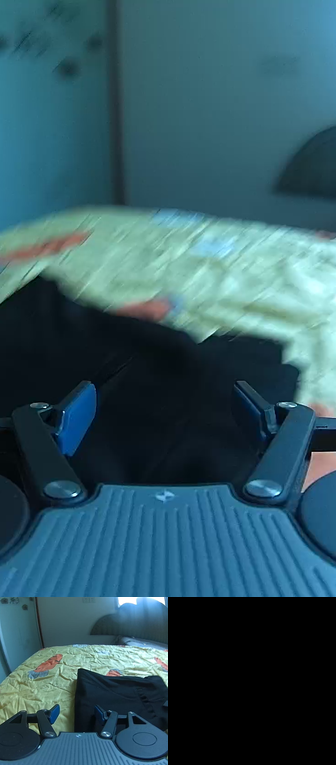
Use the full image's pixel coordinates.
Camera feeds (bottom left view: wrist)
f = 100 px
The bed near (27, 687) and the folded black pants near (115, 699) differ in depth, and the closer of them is the folded black pants.
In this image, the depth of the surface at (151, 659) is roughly 448 millimetres.
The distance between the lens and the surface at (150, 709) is 163 millimetres.
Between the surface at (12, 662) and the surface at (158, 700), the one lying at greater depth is the surface at (12, 662).
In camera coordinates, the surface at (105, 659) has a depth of 433 millimetres.
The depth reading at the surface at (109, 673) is 333 millimetres.
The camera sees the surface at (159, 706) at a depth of 164 millimetres.
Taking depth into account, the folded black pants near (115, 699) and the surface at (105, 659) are 275 millimetres apart.
